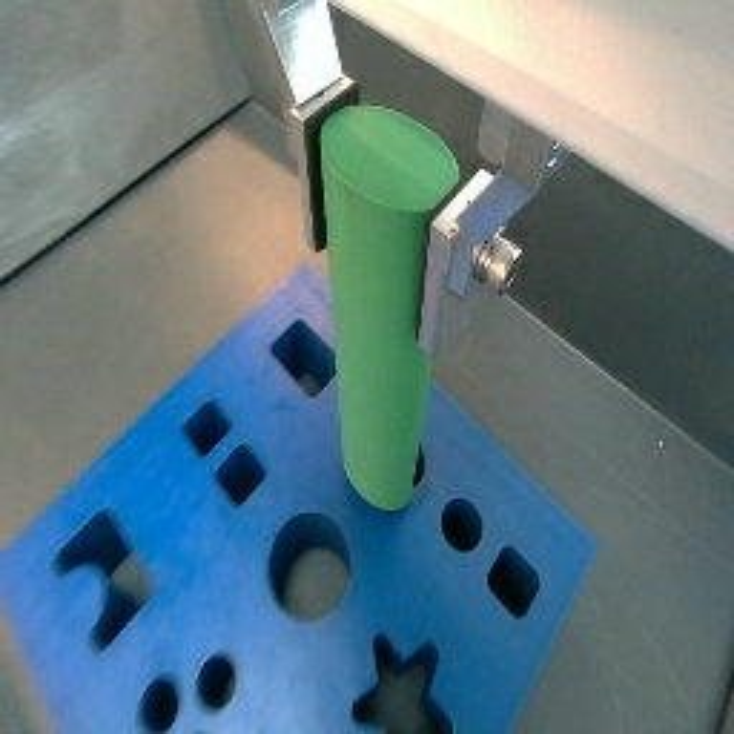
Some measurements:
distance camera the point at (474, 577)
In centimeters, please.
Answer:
The depth is 22.9 centimeters.
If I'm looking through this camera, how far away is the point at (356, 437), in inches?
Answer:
That's 7.2 inches.
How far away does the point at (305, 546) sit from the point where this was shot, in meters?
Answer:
0.274 meters, roughly.
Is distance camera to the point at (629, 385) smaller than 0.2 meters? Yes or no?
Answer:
no
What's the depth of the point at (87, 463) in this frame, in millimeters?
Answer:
307 millimeters.
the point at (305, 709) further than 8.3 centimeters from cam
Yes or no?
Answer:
yes
